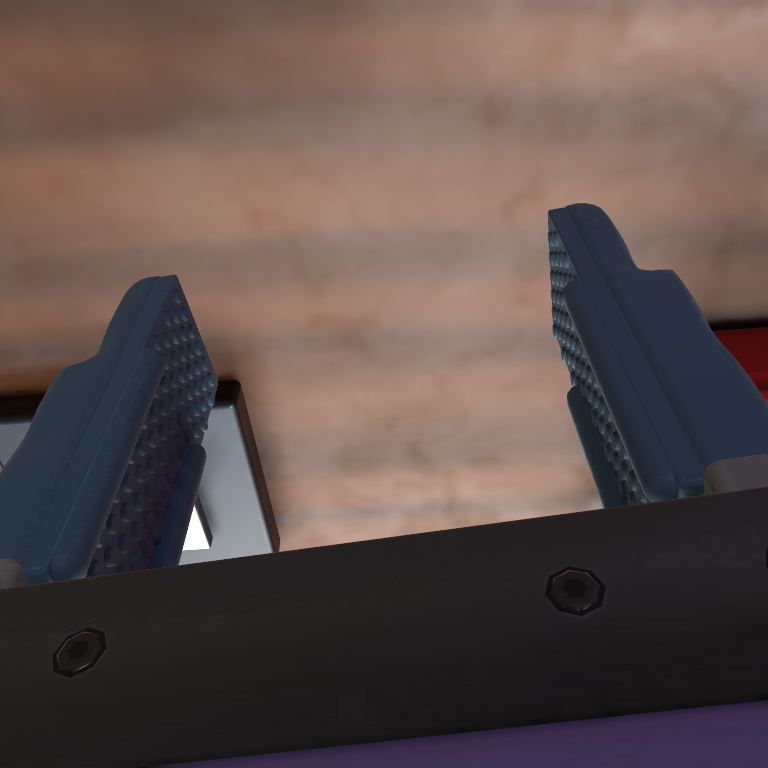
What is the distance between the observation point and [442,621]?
0.198 feet

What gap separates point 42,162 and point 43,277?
4.8 centimetres

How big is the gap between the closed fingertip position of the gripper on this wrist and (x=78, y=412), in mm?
63

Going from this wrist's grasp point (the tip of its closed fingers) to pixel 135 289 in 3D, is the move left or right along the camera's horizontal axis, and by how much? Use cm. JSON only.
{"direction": "left", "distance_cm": 4.6}

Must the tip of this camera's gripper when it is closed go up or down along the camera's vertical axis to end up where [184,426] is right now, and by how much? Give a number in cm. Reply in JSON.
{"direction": "down", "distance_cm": 2.5}

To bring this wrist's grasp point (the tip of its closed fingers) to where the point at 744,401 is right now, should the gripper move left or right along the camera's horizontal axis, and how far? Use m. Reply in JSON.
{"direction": "right", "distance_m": 0.046}

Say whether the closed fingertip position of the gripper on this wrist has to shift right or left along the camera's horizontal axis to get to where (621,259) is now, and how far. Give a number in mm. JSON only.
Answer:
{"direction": "right", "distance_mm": 42}

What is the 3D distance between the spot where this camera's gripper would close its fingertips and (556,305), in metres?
0.038

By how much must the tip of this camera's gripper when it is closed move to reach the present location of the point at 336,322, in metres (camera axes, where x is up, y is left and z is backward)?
(0.008, 0.017, -0.146)

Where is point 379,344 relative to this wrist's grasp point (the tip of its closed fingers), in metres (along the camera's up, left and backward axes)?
(-0.001, -0.001, -0.154)

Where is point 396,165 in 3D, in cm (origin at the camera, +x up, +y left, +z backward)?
(7.7, -0.4, -25.7)

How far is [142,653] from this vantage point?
0.207 feet

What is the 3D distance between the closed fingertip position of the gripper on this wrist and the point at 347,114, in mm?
119

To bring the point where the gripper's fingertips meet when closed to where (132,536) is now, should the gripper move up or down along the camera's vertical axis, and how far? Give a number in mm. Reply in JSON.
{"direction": "down", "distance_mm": 40}

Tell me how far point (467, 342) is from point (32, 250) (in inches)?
6.80

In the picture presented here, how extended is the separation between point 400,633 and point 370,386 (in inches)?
10.28

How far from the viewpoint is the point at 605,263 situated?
12.0 cm

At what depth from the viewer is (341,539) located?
0.386m

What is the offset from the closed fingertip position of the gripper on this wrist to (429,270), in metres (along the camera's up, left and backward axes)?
(0.027, -0.020, -0.132)

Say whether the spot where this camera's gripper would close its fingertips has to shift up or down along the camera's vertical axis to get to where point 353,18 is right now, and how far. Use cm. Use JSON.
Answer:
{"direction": "up", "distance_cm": 9.6}
